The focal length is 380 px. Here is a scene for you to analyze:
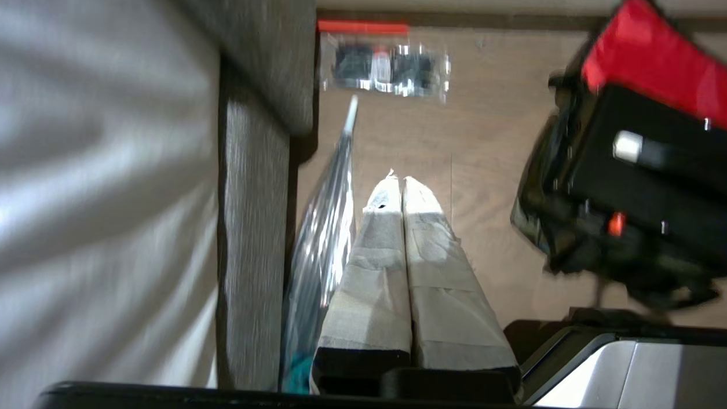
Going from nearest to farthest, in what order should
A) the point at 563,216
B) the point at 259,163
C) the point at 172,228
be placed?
the point at 172,228, the point at 259,163, the point at 563,216

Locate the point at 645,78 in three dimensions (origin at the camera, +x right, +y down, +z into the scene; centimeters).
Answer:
(45.6, -20.4, 60.5)

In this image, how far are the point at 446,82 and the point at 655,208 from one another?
377 mm

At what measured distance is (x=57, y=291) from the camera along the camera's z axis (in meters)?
0.16

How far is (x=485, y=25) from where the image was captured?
677 millimetres

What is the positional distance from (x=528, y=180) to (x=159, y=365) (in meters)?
0.57

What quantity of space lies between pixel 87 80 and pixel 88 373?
0.14m

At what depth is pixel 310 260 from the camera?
0.59m

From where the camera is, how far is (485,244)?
640 millimetres

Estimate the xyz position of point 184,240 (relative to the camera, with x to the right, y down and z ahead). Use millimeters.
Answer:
(-123, 25, 255)

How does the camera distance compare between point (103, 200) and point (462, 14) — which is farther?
point (462, 14)

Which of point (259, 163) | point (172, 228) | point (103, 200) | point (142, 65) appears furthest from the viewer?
point (259, 163)

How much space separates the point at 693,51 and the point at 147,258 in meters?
0.83

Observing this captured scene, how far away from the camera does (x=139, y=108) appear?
212mm

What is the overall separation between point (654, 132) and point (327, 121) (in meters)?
0.49

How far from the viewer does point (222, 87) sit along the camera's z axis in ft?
1.14

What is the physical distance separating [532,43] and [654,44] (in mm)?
184

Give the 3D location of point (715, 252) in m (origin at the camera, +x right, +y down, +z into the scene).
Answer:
(0.453, 0.062, 0.479)

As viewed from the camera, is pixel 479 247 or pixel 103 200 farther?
pixel 479 247

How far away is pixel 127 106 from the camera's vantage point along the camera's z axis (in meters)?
0.20

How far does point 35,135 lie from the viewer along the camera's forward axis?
0.15m

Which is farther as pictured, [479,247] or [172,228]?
[479,247]

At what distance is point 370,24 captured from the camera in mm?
682
